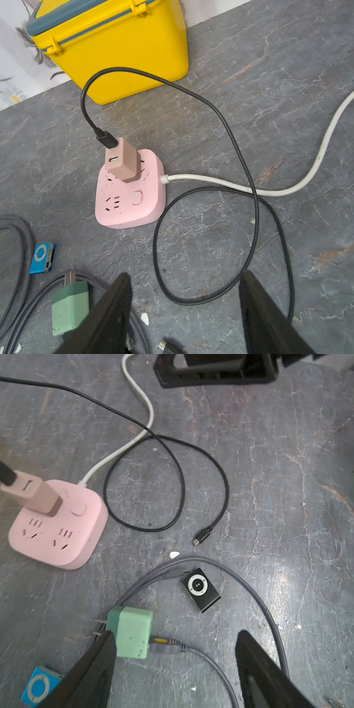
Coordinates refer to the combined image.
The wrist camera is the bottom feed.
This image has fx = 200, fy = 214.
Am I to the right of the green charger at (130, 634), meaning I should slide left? yep
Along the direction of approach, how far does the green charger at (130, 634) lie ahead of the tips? ~7.1 cm
